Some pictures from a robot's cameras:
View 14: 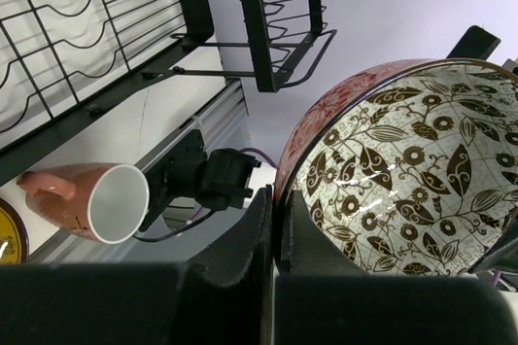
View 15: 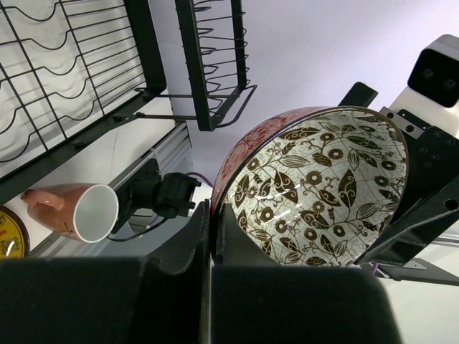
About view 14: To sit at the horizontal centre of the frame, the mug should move right.
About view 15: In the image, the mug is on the left.
